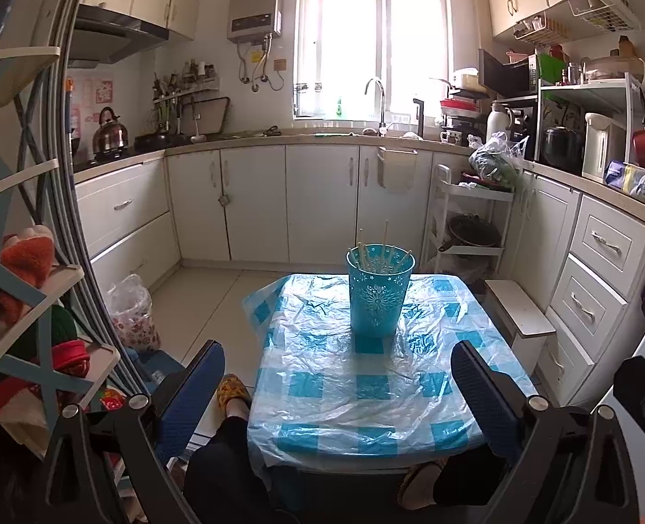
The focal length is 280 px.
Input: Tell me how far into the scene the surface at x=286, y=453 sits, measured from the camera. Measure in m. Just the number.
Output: 0.326
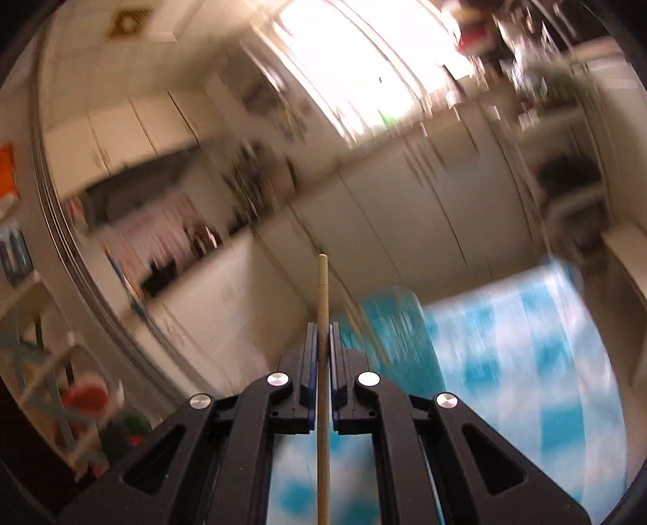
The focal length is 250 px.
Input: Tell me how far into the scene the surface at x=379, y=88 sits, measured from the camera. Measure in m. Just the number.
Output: 1.335
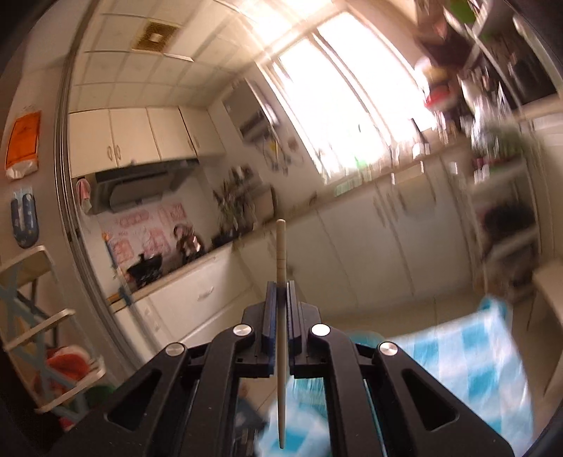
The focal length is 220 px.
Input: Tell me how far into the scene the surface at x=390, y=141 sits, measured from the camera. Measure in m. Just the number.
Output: 1.430
